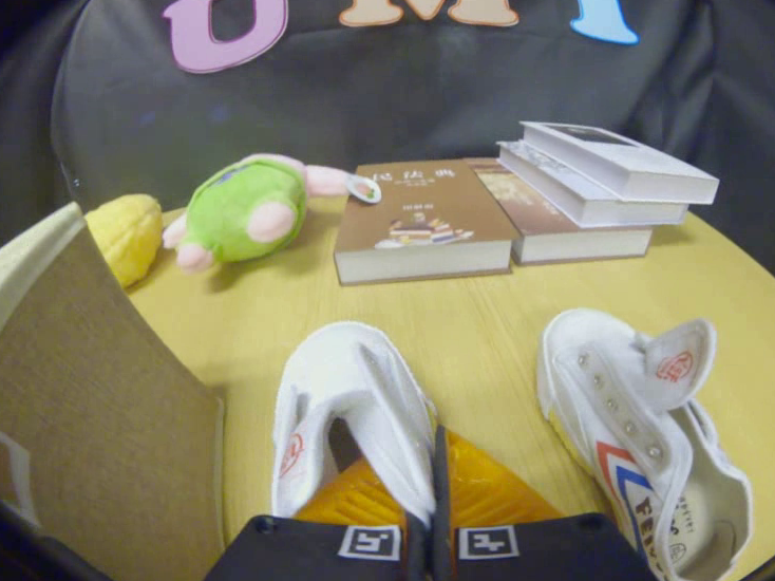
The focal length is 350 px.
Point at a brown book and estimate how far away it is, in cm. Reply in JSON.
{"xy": [437, 231], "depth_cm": 32.6}
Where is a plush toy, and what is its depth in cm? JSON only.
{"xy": [240, 221], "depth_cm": 28.6}
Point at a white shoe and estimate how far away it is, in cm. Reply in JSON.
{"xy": [620, 376], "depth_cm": 14.7}
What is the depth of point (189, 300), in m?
0.312
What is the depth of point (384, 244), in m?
0.308
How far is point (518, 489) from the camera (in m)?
0.092
